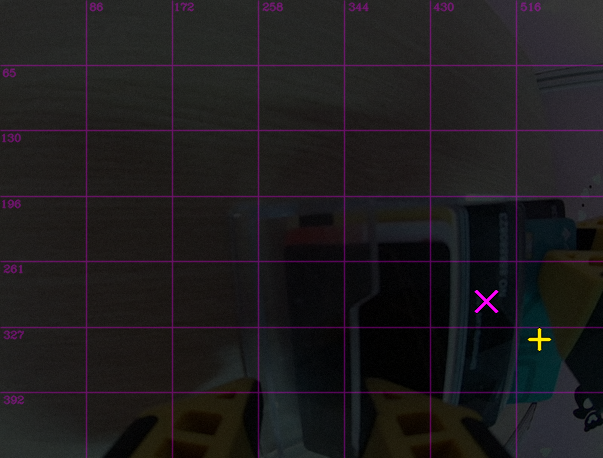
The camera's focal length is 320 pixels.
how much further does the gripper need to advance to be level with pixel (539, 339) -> Around 0.009 metres.
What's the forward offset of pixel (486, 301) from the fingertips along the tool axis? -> Around 0.010 metres.
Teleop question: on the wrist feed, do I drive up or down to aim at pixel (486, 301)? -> Up.
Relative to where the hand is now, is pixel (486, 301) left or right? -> Right.
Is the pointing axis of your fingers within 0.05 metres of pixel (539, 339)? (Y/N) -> N.
